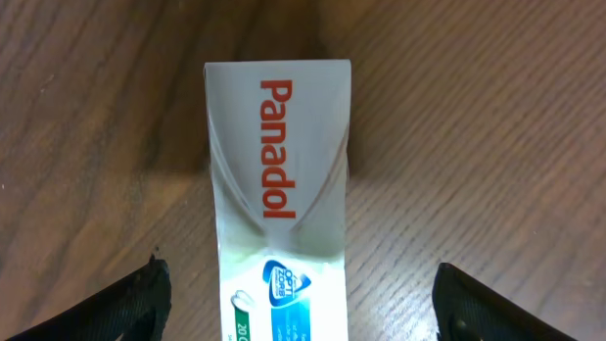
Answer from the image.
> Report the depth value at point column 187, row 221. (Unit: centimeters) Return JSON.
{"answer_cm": 14.3}
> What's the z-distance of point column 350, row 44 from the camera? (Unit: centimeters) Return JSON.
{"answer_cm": 13.2}
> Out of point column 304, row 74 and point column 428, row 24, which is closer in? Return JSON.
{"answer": "point column 304, row 74"}
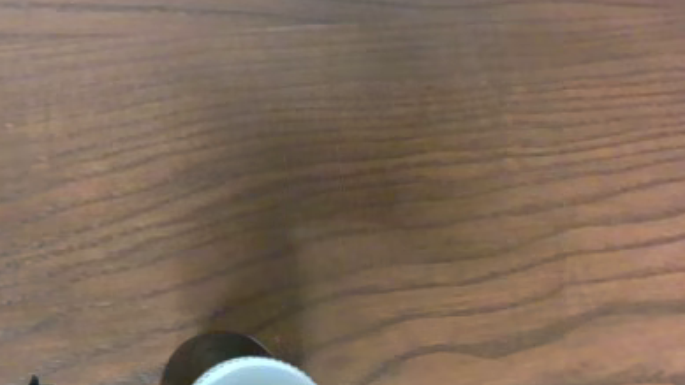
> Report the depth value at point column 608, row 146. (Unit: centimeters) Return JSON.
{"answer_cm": 27.4}
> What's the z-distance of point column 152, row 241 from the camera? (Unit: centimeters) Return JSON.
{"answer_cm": 21.4}
